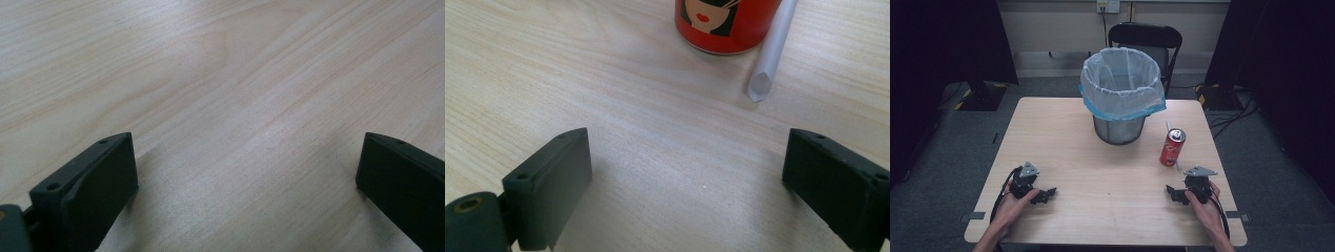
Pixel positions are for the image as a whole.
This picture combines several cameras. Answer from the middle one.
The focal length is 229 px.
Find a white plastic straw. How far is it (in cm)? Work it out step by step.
Pixel: (770, 50)
Edges: (762, 46), (781, 53)
Apparent size = sqrt((781 - 762)**2 + (53 - 46)**2) = 20 px
Actual size ~ 1.0 cm
Distance from the camera = focal length * actual size / apparent size = 229 * 1.0 / 20 = 11.4 cm
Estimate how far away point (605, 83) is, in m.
0.127
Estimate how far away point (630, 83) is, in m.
0.127
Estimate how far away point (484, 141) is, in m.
0.111
